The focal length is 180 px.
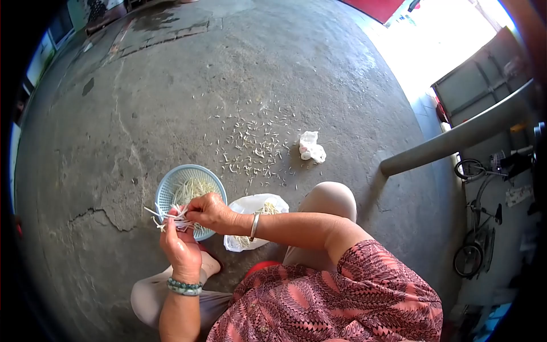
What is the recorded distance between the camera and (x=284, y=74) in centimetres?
101.5

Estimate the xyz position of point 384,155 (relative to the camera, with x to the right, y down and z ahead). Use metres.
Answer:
(0.729, -0.084, 1.061)

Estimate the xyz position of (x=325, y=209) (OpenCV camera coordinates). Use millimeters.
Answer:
(106, 96, 387)

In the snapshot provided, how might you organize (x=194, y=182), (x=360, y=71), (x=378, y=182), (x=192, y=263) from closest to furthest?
(x=192, y=263)
(x=194, y=182)
(x=378, y=182)
(x=360, y=71)

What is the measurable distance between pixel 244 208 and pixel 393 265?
0.515 meters

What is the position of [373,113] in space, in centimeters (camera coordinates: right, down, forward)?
(72.5, -41.7, 116.2)

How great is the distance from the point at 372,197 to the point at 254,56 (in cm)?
118.6

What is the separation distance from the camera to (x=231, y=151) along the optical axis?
0.783 metres

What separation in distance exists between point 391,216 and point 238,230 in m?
1.078

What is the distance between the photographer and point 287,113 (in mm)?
921

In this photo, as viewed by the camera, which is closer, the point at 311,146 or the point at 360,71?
the point at 311,146

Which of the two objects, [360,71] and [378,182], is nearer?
[378,182]

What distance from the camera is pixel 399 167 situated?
2.975 ft

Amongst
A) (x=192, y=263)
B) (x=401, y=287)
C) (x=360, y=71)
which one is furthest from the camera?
(x=360, y=71)

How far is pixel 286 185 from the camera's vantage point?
807 millimetres

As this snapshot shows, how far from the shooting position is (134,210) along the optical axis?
0.603m

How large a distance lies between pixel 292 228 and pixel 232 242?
33.0 centimetres

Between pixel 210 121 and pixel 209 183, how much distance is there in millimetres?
317

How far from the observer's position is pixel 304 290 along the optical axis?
227 mm

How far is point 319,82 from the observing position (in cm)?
107.6

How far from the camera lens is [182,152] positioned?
0.727 m

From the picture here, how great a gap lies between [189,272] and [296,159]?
2.295 ft

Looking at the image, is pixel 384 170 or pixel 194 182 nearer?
pixel 194 182
